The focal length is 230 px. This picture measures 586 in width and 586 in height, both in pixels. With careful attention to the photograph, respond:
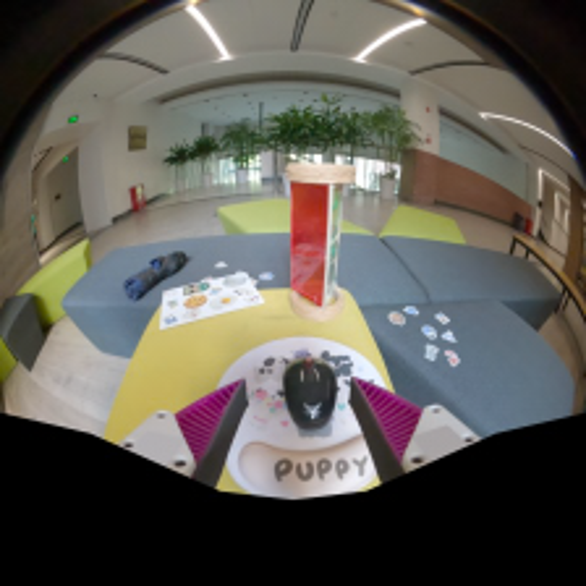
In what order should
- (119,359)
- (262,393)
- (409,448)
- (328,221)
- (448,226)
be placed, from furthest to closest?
(448,226) → (119,359) → (328,221) → (262,393) → (409,448)

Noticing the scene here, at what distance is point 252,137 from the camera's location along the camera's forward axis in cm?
475.0

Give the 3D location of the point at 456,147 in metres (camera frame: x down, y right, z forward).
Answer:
(-4.102, 4.623, 4.113)

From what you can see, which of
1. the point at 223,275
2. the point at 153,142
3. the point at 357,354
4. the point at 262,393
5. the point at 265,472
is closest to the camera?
the point at 265,472

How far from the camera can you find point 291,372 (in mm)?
267

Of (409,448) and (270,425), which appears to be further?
(270,425)

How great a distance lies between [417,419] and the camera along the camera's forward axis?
0.085m

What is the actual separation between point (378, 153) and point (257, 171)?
2998 millimetres

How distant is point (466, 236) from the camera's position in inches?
98.14

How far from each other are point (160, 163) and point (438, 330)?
674.5 centimetres

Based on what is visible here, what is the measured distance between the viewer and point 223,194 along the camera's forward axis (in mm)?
4168

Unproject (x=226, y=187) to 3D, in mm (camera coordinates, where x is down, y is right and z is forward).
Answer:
(-2575, -1642, 5010)

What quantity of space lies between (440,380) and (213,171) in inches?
253.91

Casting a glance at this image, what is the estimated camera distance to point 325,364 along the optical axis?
275mm

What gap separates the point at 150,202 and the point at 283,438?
612.4 centimetres

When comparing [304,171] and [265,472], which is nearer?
[265,472]

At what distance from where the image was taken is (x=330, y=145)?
10.867 feet

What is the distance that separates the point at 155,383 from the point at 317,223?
338 millimetres

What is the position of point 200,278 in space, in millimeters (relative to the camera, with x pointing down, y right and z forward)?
(-39, -265, 613)

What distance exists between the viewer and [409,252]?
0.785m

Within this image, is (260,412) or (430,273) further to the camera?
(430,273)

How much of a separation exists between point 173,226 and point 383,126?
3.855 meters

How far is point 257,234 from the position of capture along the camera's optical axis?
0.897 metres
